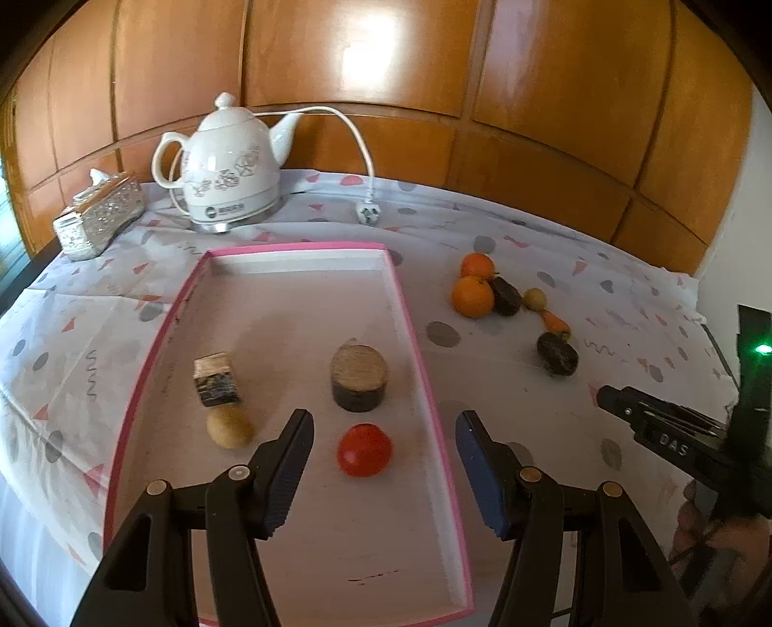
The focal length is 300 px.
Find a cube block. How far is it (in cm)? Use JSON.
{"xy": [216, 381], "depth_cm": 15.4}
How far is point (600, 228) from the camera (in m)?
0.460
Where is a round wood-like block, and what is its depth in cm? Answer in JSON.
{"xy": [360, 384], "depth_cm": 17.0}
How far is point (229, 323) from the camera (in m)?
0.225
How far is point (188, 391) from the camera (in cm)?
17.6
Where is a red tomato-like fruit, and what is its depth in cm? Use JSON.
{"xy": [365, 450], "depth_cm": 14.3}
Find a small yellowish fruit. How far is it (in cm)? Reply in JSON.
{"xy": [230, 427], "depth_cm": 14.4}
